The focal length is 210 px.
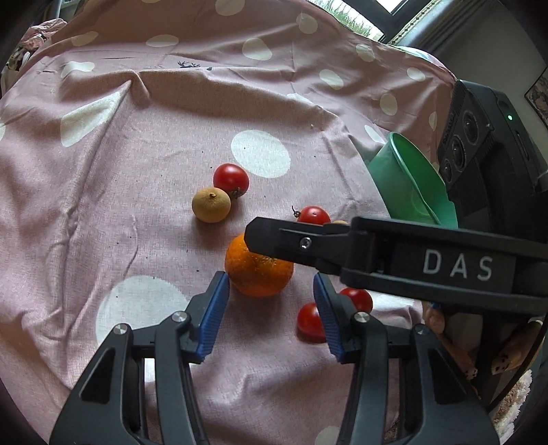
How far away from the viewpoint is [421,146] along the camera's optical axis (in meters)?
0.51

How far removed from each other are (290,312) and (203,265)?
7.0 cm

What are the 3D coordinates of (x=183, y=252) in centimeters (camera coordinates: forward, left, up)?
(13.1, 6.1, -1.9)

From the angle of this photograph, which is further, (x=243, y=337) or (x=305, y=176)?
(x=305, y=176)

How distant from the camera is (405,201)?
0.627 ft

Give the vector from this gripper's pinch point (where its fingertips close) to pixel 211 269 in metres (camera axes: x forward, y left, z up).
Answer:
(0.005, 0.042, 0.004)

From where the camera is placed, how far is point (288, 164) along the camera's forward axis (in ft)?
0.73

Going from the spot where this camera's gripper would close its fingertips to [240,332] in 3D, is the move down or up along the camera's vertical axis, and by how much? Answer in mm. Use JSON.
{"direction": "down", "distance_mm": 35}

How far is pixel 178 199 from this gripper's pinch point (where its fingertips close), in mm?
93

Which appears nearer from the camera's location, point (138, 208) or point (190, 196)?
point (138, 208)

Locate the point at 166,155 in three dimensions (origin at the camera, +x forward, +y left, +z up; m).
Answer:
(0.159, 0.094, 0.059)

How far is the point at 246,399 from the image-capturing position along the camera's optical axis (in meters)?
0.07

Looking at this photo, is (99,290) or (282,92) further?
(282,92)

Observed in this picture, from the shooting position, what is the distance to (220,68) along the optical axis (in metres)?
0.22

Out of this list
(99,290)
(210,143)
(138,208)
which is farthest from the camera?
(210,143)

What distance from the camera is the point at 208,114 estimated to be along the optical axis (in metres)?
0.20

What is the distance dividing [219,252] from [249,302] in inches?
1.59

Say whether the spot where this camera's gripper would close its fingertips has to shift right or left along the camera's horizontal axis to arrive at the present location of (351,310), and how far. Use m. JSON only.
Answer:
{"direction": "right", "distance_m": 0.034}

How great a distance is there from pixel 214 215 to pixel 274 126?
158 millimetres

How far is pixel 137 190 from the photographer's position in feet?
0.44

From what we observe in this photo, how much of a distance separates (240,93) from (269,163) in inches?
3.81

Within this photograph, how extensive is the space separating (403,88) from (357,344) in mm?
703

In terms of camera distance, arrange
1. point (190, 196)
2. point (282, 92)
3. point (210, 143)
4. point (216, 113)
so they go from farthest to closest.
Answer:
point (282, 92), point (216, 113), point (210, 143), point (190, 196)

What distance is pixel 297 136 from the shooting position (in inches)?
9.85

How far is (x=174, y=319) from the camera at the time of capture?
0.07 m

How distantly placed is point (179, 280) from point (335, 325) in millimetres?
97

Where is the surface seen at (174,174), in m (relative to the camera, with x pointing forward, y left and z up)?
(0.155, 0.082, 0.040)
